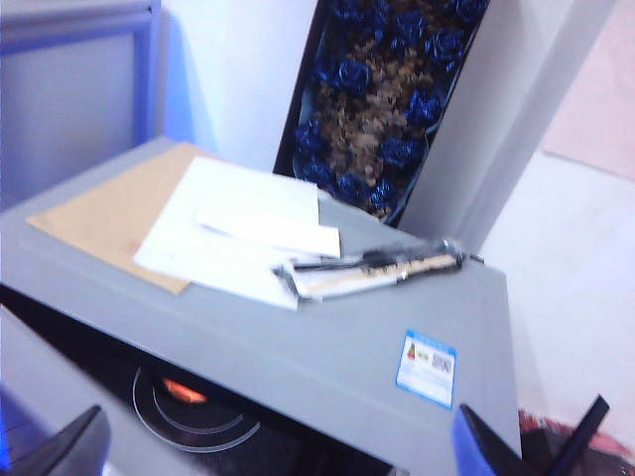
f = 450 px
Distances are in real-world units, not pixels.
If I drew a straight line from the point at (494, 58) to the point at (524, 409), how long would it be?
Around 54.8 cm, point to point.

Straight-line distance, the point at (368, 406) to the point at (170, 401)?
Best guess: 29.5 cm.

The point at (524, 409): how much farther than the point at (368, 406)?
Around 40.7 cm deeper.

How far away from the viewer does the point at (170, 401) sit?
It's about 51.7 cm away.

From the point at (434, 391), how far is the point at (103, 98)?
roughly 64.6 cm

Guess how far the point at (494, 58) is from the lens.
Approximately 67.4 cm.

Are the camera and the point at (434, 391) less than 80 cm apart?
Yep.

